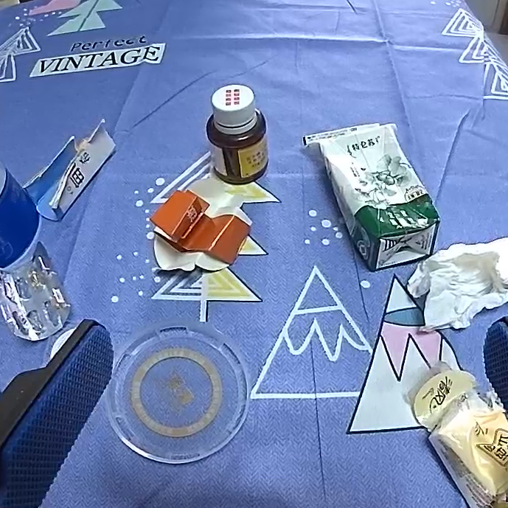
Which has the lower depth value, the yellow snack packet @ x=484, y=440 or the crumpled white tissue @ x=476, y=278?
the yellow snack packet
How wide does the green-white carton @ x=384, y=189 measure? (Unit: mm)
around 59 millimeters
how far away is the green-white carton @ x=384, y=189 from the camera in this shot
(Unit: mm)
around 305 millimeters
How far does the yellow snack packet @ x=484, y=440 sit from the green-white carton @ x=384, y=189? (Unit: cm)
around 17.4 centimeters
